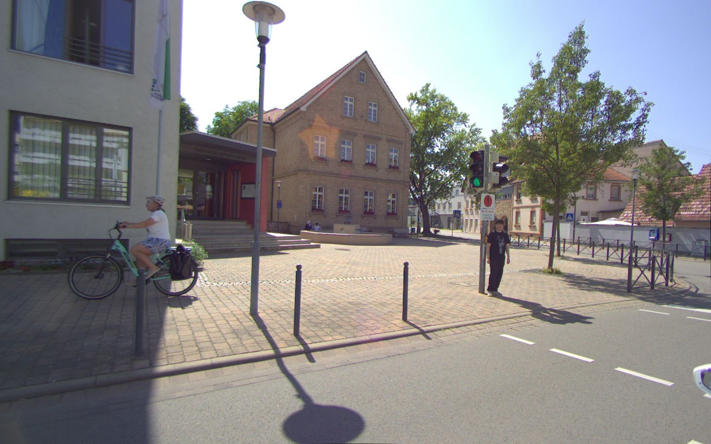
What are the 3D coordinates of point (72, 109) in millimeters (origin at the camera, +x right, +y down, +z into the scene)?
(-6839, -2647, 8727)

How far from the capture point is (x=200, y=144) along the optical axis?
1502 cm

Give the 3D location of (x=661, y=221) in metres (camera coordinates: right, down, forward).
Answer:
(27.31, -0.30, 32.88)

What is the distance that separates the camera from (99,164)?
9.47m

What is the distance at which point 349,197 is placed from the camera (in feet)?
104

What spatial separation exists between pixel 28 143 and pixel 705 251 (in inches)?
1456

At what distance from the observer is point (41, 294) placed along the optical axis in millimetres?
5853

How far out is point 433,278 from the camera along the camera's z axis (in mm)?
9572

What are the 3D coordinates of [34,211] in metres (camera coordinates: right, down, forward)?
(-7.49, -0.29, 8.44)

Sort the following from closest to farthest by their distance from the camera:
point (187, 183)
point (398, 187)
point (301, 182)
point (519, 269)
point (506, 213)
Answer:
point (519, 269) < point (187, 183) < point (301, 182) < point (398, 187) < point (506, 213)

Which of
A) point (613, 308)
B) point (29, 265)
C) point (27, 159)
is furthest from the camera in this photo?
point (27, 159)

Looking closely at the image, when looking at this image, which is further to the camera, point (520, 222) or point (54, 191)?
point (520, 222)

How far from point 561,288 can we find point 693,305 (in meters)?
2.44

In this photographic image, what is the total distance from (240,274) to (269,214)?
27219mm

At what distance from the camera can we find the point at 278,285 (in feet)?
25.6

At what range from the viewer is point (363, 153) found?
32.4m

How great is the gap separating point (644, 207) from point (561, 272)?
22.9 m

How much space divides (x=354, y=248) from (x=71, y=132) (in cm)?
1089

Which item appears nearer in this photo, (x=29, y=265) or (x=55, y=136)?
(x=29, y=265)

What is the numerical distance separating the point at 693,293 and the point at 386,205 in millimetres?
28686

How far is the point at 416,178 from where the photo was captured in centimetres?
4577

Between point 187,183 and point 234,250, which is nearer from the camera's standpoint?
point 234,250

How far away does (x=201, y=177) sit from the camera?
17654 millimetres
